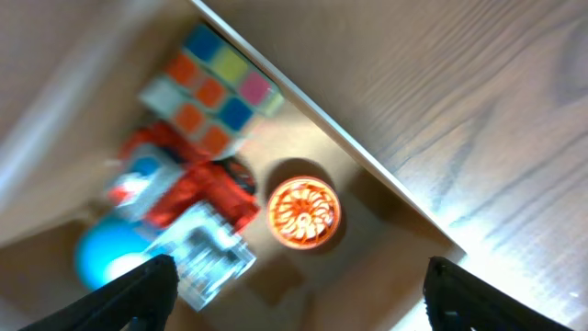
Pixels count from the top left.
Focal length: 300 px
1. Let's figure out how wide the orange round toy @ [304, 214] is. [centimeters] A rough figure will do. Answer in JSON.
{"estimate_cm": 5}
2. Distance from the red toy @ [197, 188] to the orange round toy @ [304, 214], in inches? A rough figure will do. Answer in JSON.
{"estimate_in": 3}
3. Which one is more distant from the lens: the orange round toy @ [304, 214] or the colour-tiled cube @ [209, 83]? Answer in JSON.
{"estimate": "orange round toy"}
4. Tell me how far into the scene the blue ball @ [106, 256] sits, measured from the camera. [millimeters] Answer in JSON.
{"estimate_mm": 181}
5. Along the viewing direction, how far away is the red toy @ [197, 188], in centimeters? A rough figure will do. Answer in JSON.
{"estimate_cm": 17}
